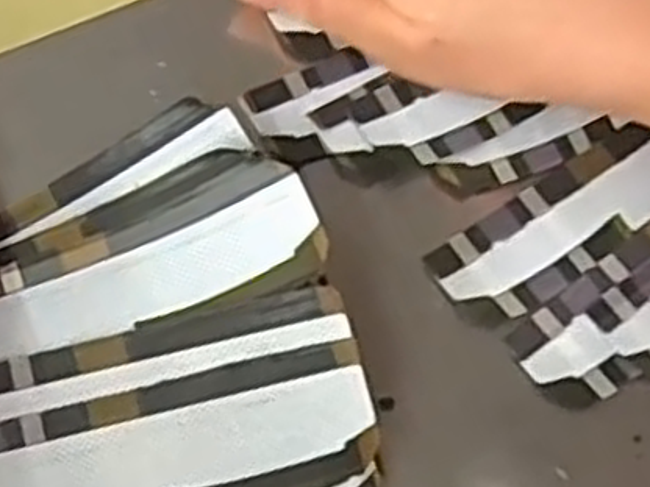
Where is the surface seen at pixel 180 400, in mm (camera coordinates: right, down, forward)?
(-39, 42, 289)

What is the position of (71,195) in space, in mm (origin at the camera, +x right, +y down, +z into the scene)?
(-73, -14, 307)

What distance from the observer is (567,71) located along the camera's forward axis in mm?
293

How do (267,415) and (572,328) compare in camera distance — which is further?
(572,328)

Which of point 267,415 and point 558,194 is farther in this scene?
point 558,194

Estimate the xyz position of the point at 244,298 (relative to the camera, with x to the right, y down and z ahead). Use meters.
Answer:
(-0.022, 0.015, 0.293)

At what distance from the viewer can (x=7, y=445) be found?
27.9 cm

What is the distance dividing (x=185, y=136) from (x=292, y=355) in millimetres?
68

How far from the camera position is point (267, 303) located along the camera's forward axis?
0.959 feet

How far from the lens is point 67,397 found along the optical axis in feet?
0.932

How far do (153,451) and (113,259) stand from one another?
0.174 ft

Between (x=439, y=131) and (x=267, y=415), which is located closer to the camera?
(x=267, y=415)

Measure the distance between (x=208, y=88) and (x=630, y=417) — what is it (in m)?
0.151

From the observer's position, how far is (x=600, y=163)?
0.339 metres

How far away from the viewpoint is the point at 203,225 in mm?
297

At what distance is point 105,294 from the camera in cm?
29.4

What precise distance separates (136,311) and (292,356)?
44 millimetres

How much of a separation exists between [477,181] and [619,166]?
43mm

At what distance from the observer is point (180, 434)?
28.8 centimetres

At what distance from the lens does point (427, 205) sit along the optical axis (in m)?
0.326

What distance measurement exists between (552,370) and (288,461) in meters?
0.081
